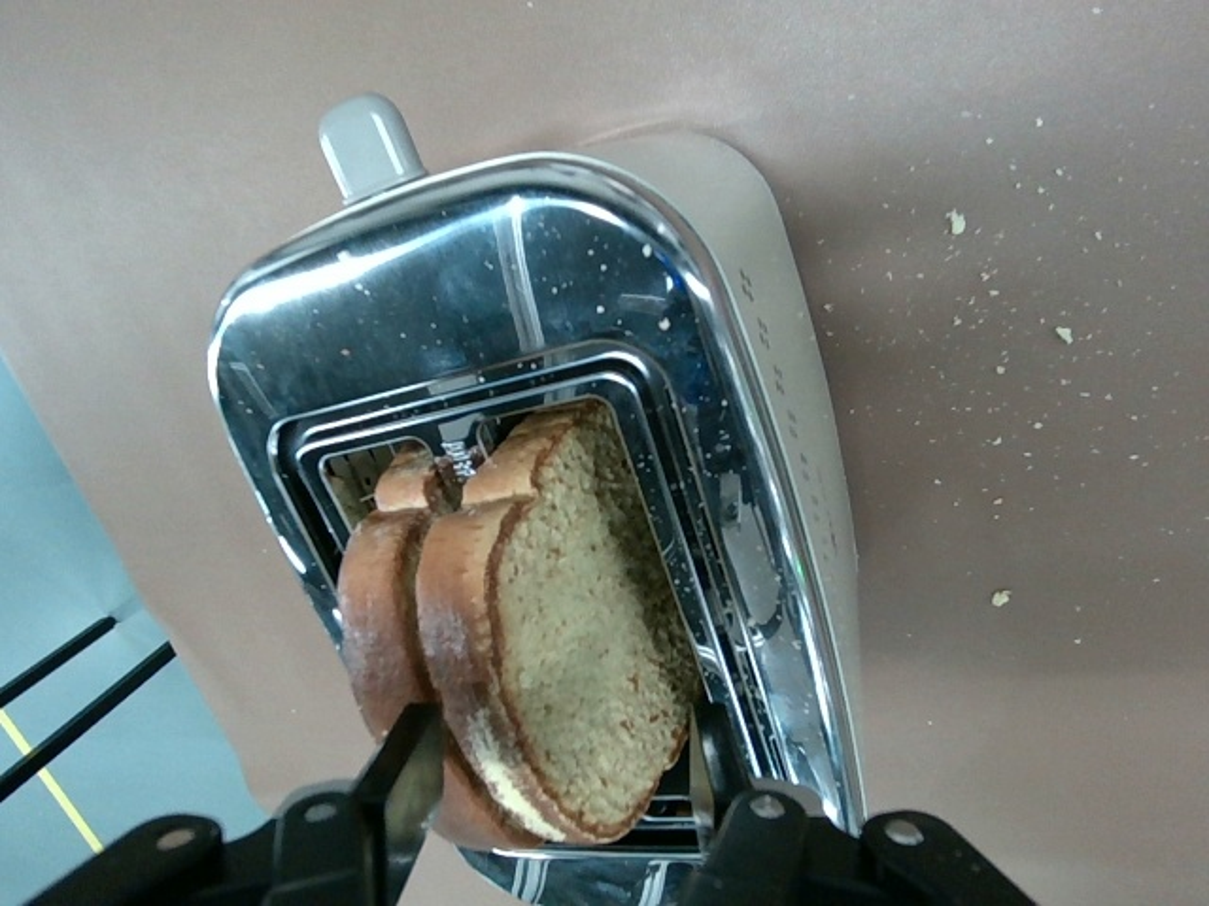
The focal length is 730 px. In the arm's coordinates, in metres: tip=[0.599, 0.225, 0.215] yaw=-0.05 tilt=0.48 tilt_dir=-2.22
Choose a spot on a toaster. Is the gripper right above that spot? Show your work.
Toaster: at (618, 272)
Going straight down, the gripper lands at: (588, 682)
Offset right in the image ≈ 0.003 m
Offset up in the image ≈ 0.094 m
Image right, in the arm's axes = (cos(yaw), sin(yaw)) = (cos(-0.05), sin(-0.05)) = (0.999, -0.050)
Image up, in the arm's axes = (-sin(yaw), cos(yaw)) = (0.050, 0.999)
Move = offset right × image right + offset up × image up = 0.003 × (0.999, -0.050) + 0.094 × (0.050, 0.999) = (0.008, 0.094) m
New position = tip + move = (0.599, 0.225) + (0.008, 0.094) = (0.607, 0.319) m
Distance to move = √(0.008² + 0.094²) = 0.094 m
Lined up (within 0.02 m)? 0.094 ≥ 0.02, so no
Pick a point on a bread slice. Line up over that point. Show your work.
Bread slice: at (552, 631)
Going straight down, the gripper lands at: (588, 682)
Offset right in the image ≈ -0.008 m
Offset up in the image ≈ 0.016 m
Image right, in the arm's axes = (cos(yaw), sin(yaw)) = (cos(-0.05), sin(-0.05)) = (0.999, -0.050)
Image up, in the arm's axes = (-sin(yaw), cos(yaw)) = (0.050, 0.999)
Move = offset right × image right + offset up × image up = -0.008 × (0.999, -0.050) + 0.016 × (0.050, 0.999) = (-0.007, 0.016) m
New position = tip + move = (0.599, 0.225) + (-0.007, 0.016) = (0.592, 0.241) m
Distance to move = √((-0.007)² + 0.016²) = 0.017 m
Lined up before the move (within 0.02 m)? 0.017 < 0.02, so yes
